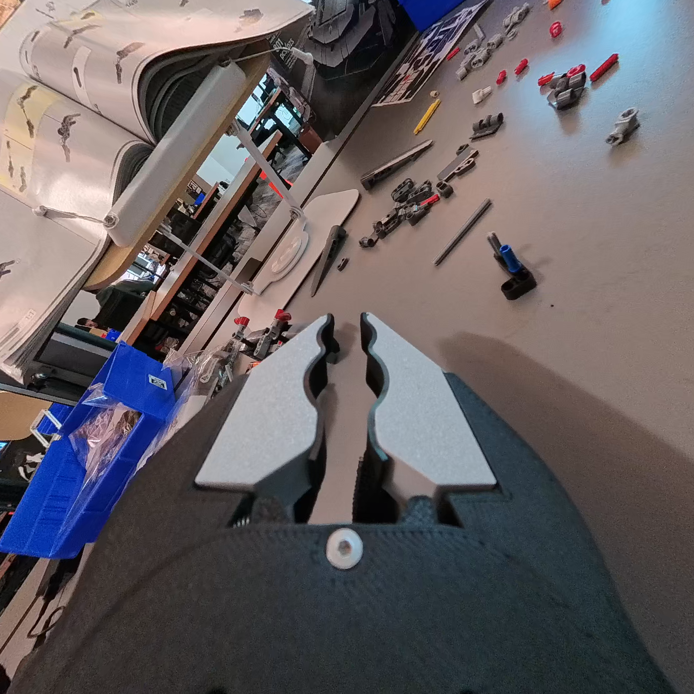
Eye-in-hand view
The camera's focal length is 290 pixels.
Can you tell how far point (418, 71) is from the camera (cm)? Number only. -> 43.1
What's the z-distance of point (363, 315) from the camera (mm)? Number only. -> 137
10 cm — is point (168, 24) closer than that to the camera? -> no
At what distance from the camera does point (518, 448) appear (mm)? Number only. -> 70
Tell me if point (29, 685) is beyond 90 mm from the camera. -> no
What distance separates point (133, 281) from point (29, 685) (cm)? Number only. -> 400.9
